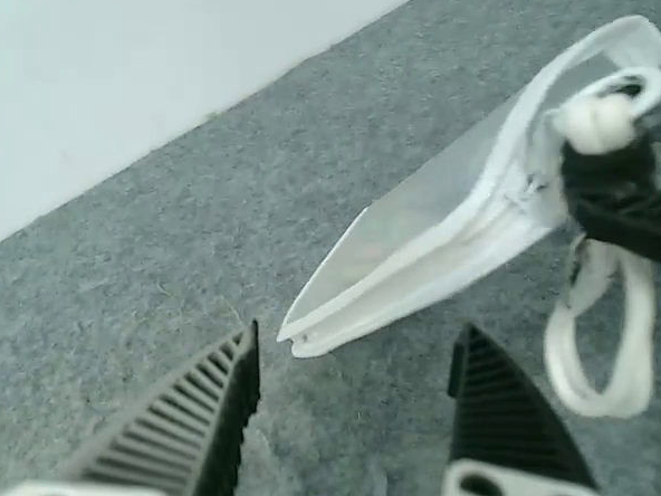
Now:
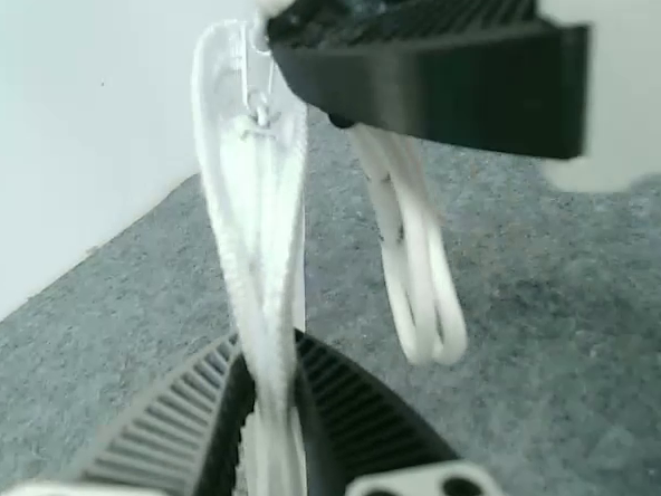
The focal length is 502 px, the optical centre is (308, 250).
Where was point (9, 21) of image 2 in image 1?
out of view
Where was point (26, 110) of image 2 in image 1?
out of view
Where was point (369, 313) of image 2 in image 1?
hidden
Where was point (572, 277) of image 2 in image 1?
out of view
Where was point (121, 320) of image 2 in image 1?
[235, 187]
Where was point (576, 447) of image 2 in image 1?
hidden
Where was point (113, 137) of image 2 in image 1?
[245, 6]
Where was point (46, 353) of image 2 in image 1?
[167, 203]
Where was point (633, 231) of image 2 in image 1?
out of view
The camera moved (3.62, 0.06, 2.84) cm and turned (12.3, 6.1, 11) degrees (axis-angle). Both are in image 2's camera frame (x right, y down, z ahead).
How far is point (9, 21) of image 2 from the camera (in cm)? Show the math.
Same point in image 1: out of view, so can't triangulate
Estimated depth ≈ 36.9 cm
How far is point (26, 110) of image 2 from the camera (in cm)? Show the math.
Same point in image 1: out of view, so can't triangulate
Estimated depth ≈ 39.6 cm
